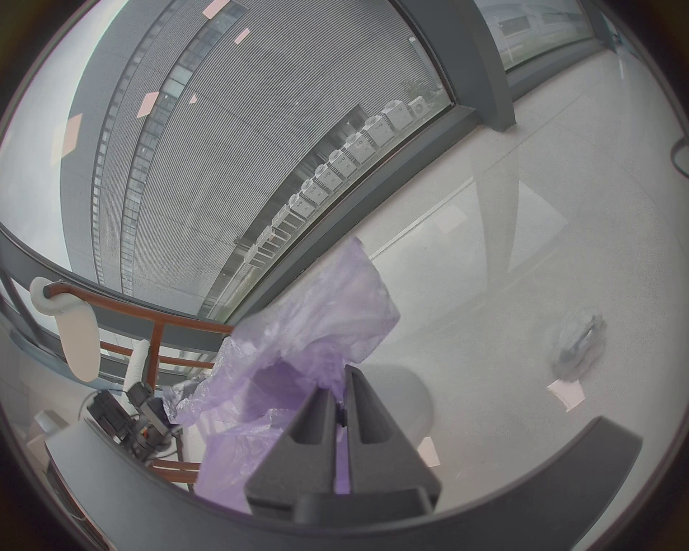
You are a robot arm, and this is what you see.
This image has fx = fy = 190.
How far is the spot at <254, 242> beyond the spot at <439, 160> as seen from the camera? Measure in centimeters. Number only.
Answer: 21.6
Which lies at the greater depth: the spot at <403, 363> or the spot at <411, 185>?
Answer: spot at <411, 185>
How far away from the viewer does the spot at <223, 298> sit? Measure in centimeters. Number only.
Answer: 76.8
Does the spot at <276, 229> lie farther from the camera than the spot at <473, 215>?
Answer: Yes
